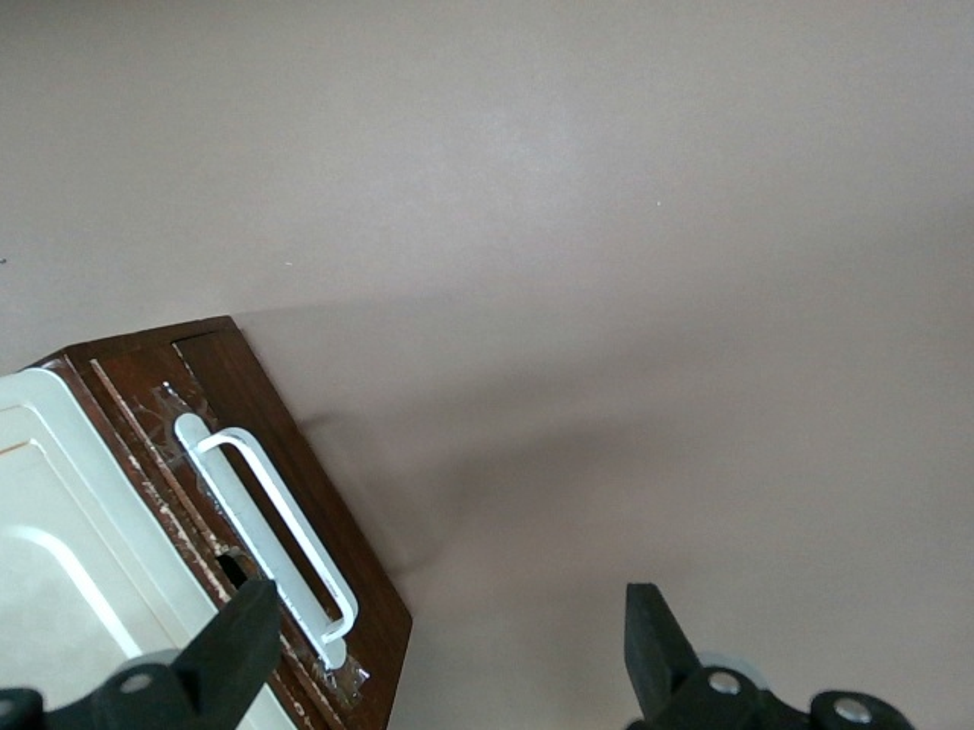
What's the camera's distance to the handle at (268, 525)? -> In this image, the depth of the handle at (268, 525) is roughly 435 millimeters.
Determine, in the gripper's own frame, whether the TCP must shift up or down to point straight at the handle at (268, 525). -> In the gripper's frame, the vertical direction toward the handle at (268, 525) is down.
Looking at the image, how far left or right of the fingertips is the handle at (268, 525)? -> The side offset from the fingertips to the handle at (268, 525) works out to 151 millimeters left.
